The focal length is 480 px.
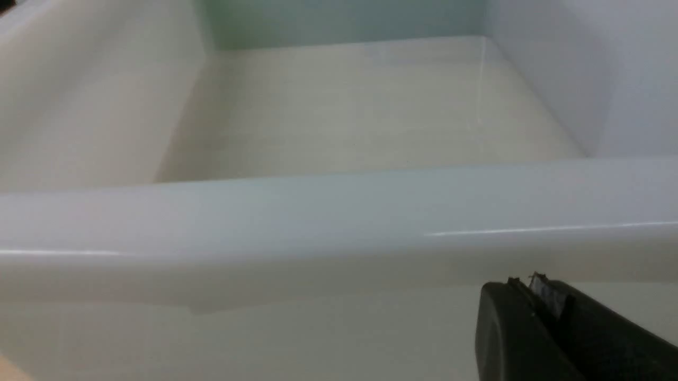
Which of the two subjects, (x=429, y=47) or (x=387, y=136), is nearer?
(x=387, y=136)

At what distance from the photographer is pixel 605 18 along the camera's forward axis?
360 millimetres

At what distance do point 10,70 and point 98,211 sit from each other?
0.462 ft

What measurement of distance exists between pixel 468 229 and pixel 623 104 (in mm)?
280

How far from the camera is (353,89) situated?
496 millimetres

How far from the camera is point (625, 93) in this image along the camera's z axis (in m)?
0.34

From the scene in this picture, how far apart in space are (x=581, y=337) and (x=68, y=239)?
0.413 feet

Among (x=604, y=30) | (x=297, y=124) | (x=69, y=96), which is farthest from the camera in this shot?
(x=297, y=124)

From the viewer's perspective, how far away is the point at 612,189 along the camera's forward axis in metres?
0.13

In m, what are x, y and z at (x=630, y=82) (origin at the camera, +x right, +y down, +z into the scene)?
(0.200, -0.079, 0.332)

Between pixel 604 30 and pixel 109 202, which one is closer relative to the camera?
pixel 109 202

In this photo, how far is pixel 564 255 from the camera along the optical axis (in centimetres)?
12.6

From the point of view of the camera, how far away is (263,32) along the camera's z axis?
581 millimetres

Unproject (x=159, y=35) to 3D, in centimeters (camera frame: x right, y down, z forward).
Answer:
(-15.9, -14.2, 42.2)

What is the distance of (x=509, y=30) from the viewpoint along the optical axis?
530 mm

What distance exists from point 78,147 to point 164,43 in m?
0.19

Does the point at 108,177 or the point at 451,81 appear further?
the point at 451,81

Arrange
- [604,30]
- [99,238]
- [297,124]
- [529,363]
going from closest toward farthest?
1. [529,363]
2. [99,238]
3. [604,30]
4. [297,124]

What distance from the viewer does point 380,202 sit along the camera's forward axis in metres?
0.13

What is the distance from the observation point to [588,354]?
3.45 inches

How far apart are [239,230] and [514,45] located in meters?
0.47

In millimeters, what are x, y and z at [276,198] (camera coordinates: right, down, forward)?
(-18, 1, 135)

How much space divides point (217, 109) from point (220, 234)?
1.209 ft
